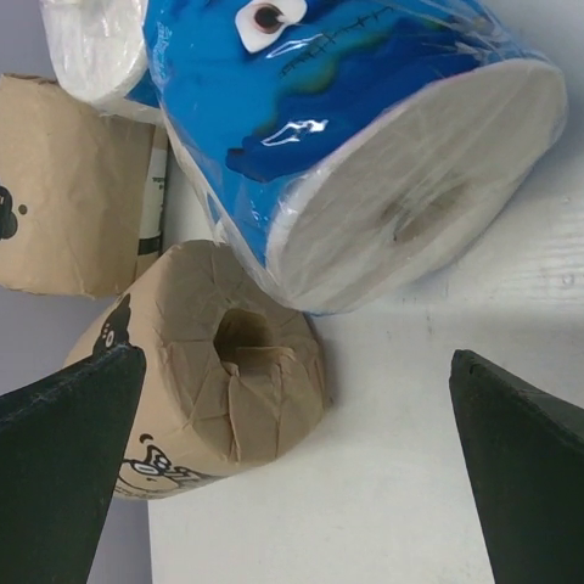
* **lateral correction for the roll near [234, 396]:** Left.
